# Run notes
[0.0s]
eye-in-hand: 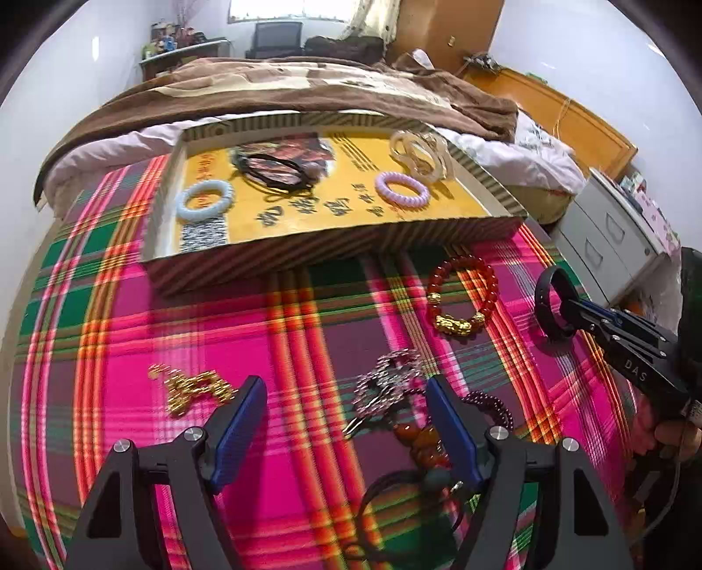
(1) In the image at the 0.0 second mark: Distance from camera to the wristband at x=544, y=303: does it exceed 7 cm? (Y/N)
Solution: Y
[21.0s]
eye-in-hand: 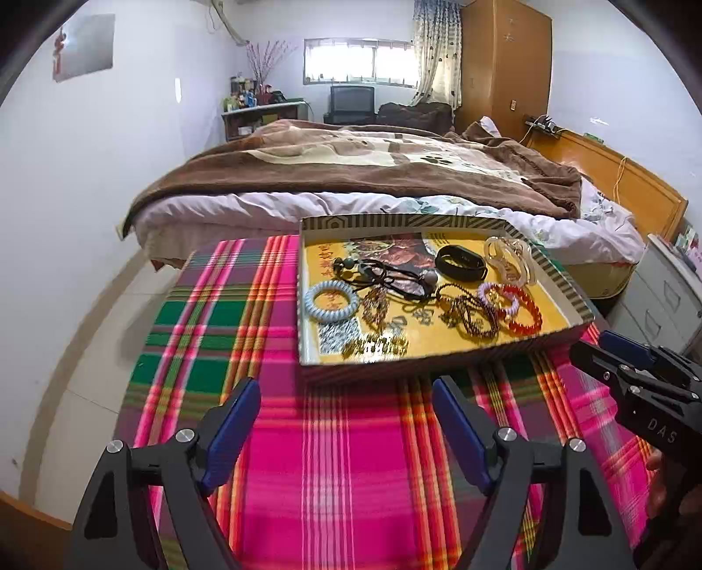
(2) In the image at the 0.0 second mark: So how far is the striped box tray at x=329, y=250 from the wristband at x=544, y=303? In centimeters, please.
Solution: roughly 16.1 cm
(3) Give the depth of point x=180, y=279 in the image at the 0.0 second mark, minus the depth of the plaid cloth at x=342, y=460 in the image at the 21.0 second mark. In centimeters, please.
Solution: -2.7 cm
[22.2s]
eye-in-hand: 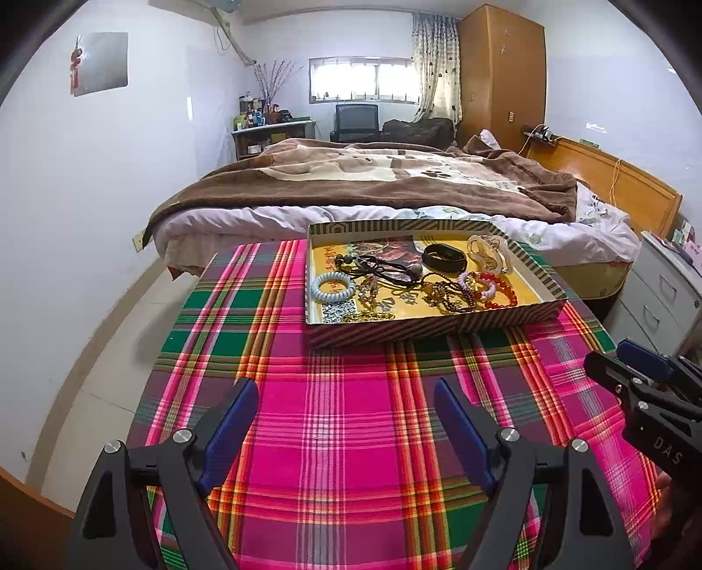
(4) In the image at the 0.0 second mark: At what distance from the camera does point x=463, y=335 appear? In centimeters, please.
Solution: roughly 16.6 cm
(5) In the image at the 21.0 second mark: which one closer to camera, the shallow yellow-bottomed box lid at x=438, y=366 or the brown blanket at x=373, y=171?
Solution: the shallow yellow-bottomed box lid
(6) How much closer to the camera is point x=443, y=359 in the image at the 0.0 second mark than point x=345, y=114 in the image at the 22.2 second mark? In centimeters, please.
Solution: 203.3 cm
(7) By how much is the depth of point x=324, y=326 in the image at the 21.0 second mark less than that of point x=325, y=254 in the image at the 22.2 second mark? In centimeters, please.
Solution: 15.1 cm
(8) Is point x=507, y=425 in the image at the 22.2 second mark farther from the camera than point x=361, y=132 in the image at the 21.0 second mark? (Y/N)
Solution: N
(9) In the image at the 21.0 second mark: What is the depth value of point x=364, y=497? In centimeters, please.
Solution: roughly 14.4 cm
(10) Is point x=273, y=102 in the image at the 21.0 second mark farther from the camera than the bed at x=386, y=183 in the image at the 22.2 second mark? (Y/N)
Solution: Y
